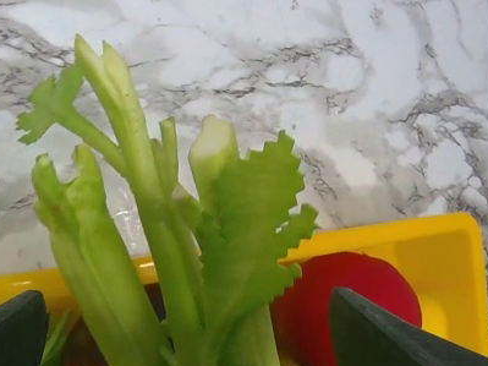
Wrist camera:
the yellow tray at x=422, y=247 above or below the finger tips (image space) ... above
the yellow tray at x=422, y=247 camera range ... 33.0 centimeters
